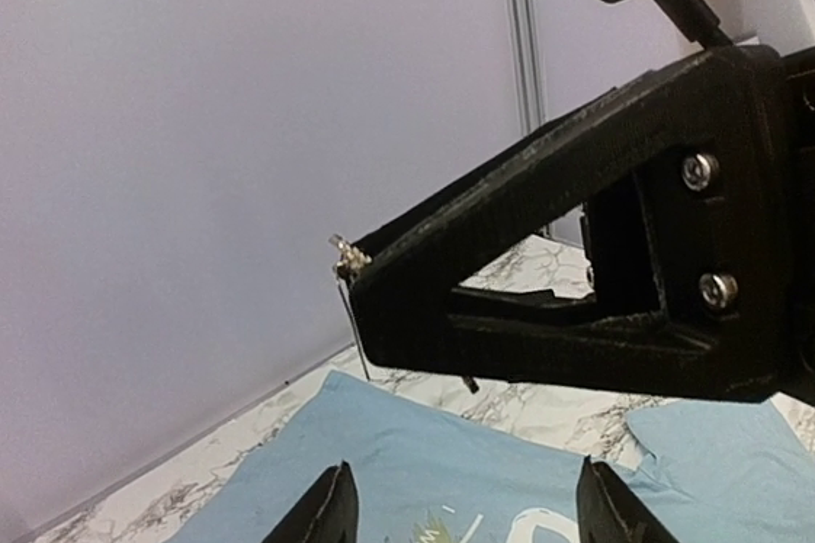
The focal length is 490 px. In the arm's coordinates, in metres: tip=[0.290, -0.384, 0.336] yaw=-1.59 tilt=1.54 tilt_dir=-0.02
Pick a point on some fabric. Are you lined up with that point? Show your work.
Fabric: pixel (461, 497)
Spot straight below the gripper: below the picture
Offset right in the picture ≈ -0.045 m
Offset up in the picture ≈ 0.209 m
Picture right, in the arm's axes = (cos(yaw), sin(yaw)) = (cos(-1.59), sin(-1.59)) = (-0.019, -1.000)
Picture up, in the arm's axes = (-sin(yaw), cos(yaw)) = (1.000, -0.019)
Move = offset right · picture right + offset up · picture up = -0.045 · (-0.019, -1.000) + 0.209 · (1.000, -0.019) = (0.210, 0.041) m
Goal = tip + move = (0.290, -0.384) + (0.210, 0.041) = (0.500, -0.343) m
Distance to move = √(0.210² + 0.041²) = 0.214 m
Lined up (within 0.02 m)? 0.214 ≥ 0.02, so no
